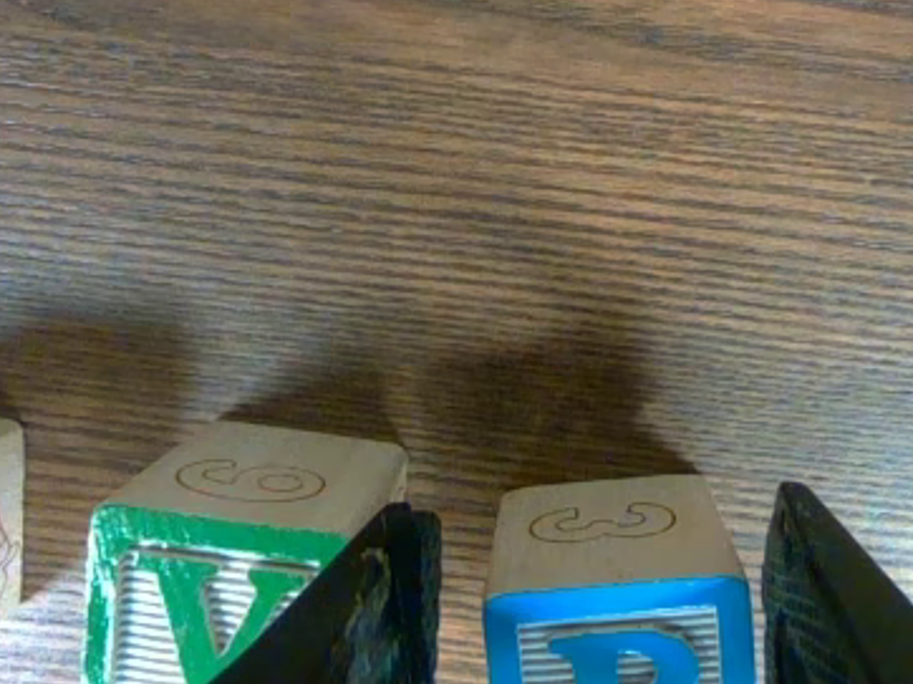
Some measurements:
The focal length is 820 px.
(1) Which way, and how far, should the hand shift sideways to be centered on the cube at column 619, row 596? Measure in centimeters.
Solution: Right by 0.6 cm
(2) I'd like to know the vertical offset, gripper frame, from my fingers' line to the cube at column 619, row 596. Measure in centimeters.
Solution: Down by 0.2 cm
